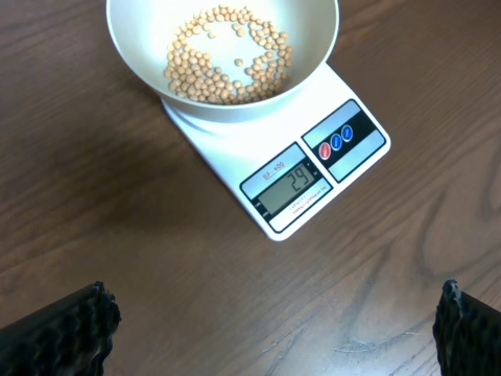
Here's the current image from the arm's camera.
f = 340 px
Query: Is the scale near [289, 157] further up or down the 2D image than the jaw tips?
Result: In the 2D image, the scale near [289, 157] appears further up.
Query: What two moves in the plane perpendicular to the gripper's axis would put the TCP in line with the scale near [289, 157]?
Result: Go 0.4 in right and 1.4 in down.
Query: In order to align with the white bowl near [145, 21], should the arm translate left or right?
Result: Left, as far as I can tell.
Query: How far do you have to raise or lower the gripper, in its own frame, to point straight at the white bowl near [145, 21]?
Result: It's 2.9 in up.
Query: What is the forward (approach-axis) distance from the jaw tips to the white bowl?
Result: 9.1 in in the pointing direction.
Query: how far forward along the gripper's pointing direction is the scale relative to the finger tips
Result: 8.5 in forward.
